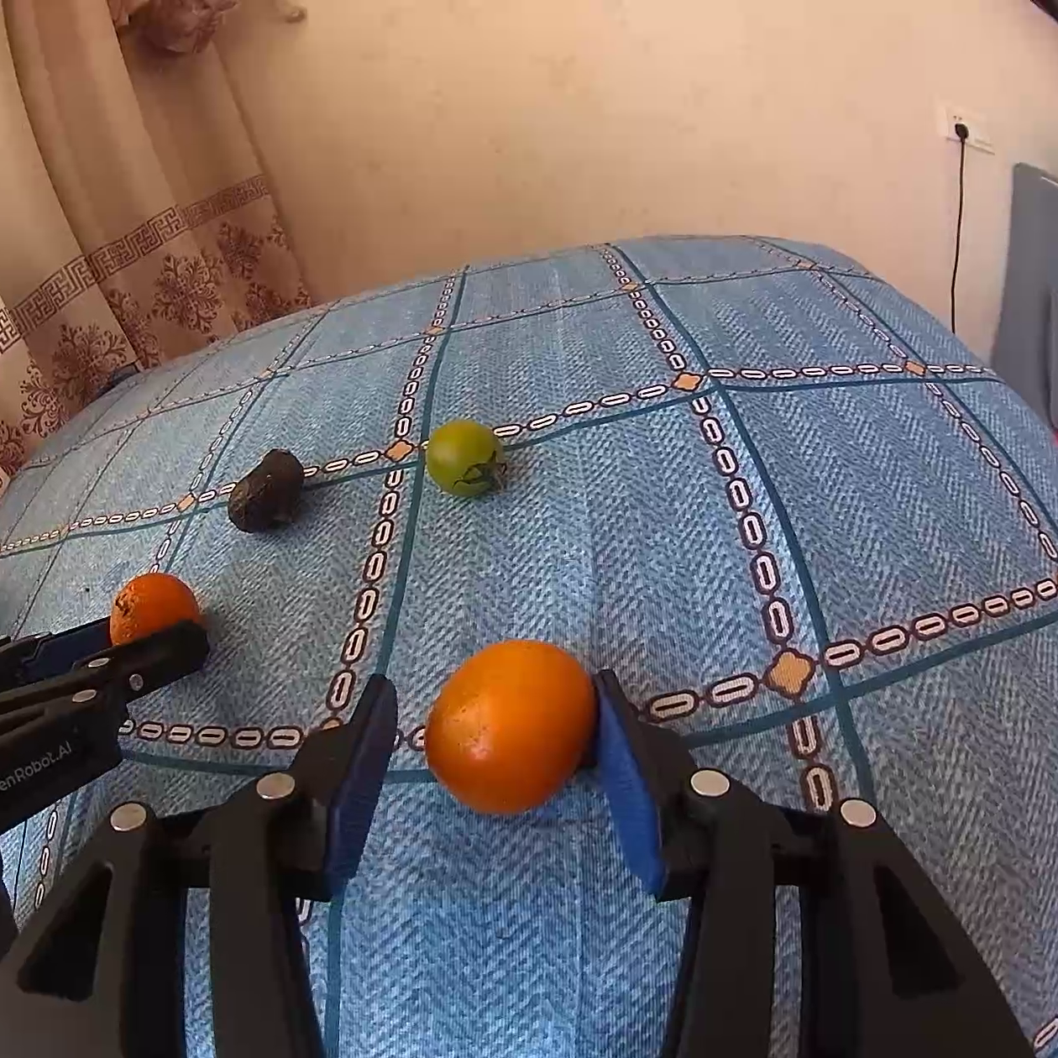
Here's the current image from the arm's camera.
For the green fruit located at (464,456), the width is 2.8 cm.
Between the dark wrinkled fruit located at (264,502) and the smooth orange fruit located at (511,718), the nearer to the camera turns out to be the smooth orange fruit.
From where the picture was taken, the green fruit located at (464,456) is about 17.6 cm away.
